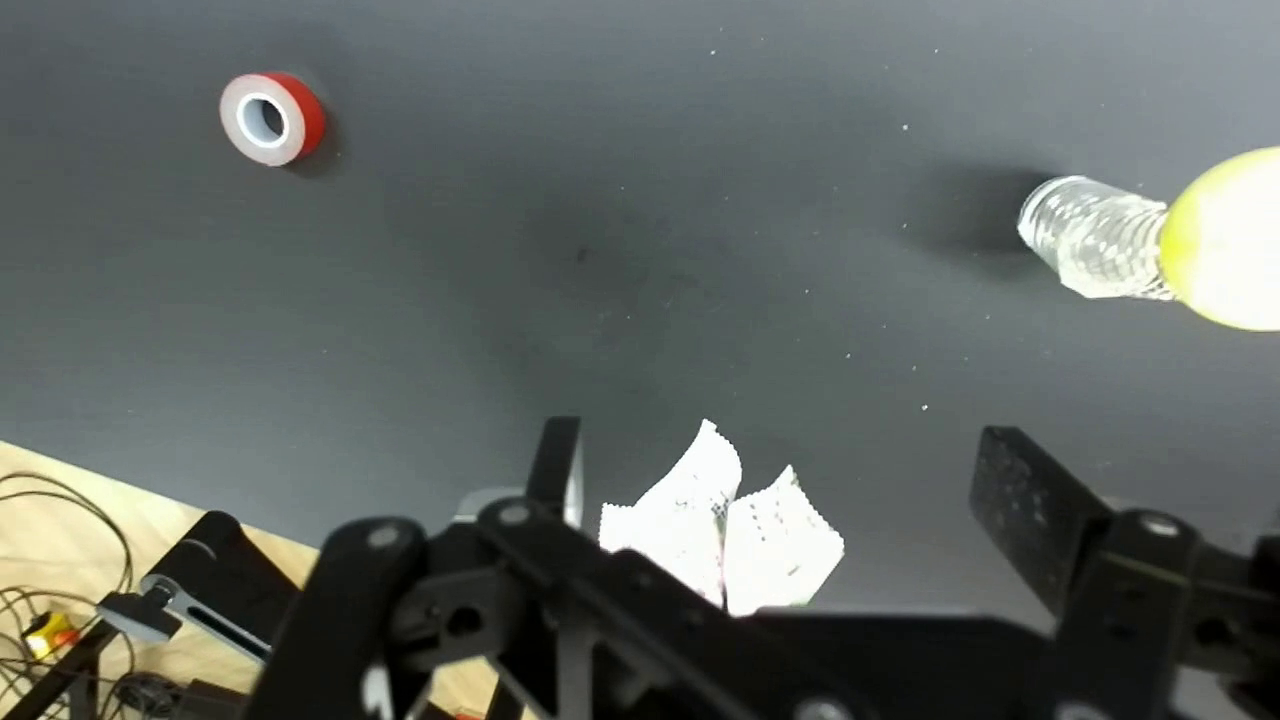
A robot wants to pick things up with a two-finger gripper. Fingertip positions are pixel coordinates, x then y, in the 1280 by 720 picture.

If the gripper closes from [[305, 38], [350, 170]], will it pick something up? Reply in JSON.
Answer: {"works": false, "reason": "slips"}

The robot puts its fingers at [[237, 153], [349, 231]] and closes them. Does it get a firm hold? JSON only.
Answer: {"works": false, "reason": "slips"}

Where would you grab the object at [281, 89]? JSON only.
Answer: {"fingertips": [[250, 54], [306, 174]]}

